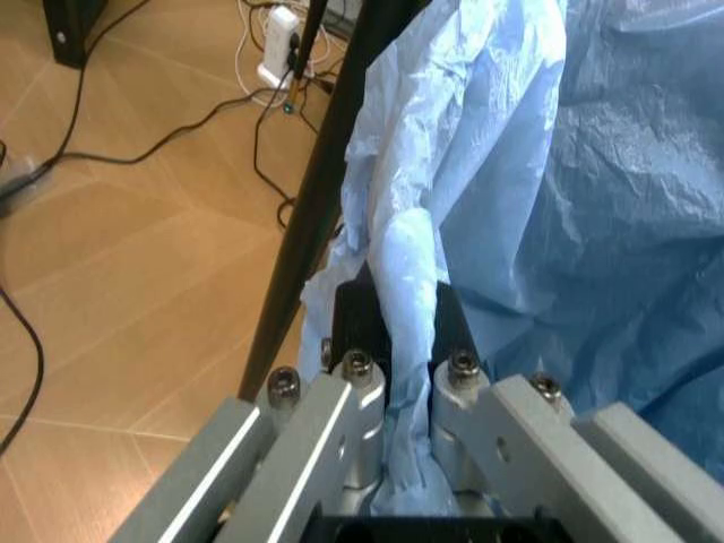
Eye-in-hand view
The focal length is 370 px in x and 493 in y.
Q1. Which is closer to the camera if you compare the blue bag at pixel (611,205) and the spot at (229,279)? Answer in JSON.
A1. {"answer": "blue bag at pixel (611,205)"}

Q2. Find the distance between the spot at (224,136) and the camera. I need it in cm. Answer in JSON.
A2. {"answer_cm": 98.2}

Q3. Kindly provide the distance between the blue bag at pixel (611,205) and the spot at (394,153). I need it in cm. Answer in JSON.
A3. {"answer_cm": 11.6}

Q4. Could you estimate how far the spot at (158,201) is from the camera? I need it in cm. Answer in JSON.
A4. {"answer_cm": 82.2}

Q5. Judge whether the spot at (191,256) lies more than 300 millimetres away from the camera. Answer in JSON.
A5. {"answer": true}

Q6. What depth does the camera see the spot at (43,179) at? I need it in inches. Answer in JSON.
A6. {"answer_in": 29.5}

